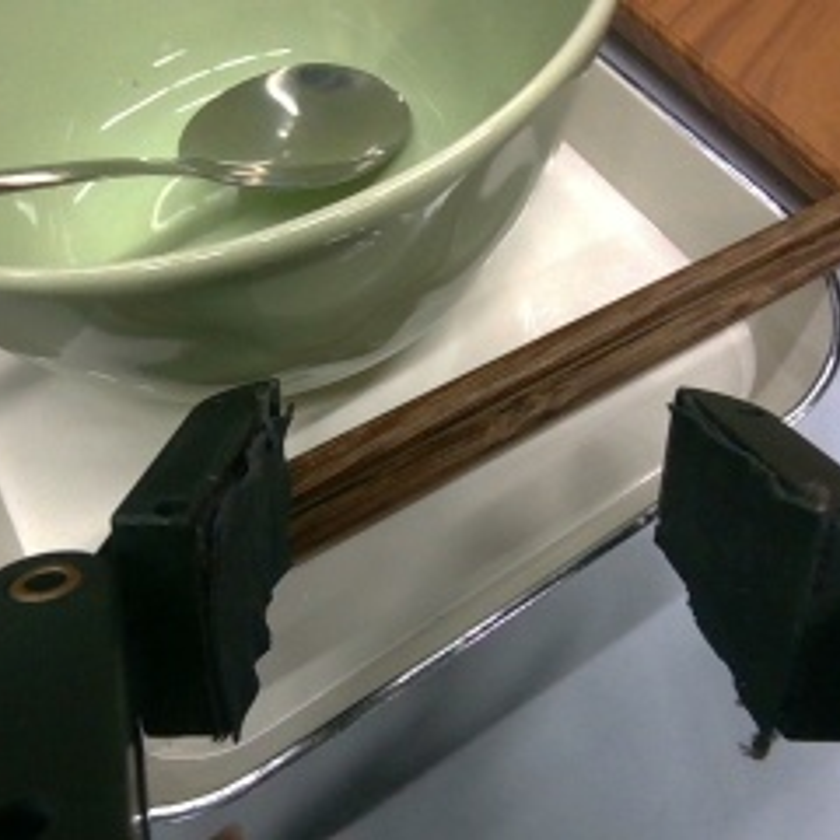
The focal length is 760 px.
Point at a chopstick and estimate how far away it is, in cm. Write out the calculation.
Location: (397, 456)
Edges: (665, 278), (698, 340)
Size in pixels = sqrt((698 - 665)^2 + (340 - 278)^2) = 70 px
Actual size: about 1.1 cm
Depth = focal length * actual size / size in pixels = 760 * 1.1 / 70 = 11.9 cm
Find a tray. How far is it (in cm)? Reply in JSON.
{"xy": [22, 446], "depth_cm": 14.0}
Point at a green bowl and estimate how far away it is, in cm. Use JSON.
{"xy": [187, 288], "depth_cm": 7.7}
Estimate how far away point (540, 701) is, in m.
0.115
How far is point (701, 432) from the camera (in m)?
0.085
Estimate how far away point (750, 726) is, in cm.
11.2
